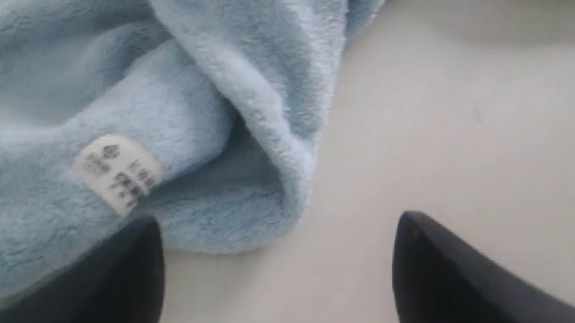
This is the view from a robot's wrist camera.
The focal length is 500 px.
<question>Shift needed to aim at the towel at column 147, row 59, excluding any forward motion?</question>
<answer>left by 58 mm, up by 28 mm</answer>
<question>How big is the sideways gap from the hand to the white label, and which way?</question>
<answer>left by 58 mm</answer>
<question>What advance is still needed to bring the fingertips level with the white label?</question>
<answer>about 61 mm</answer>
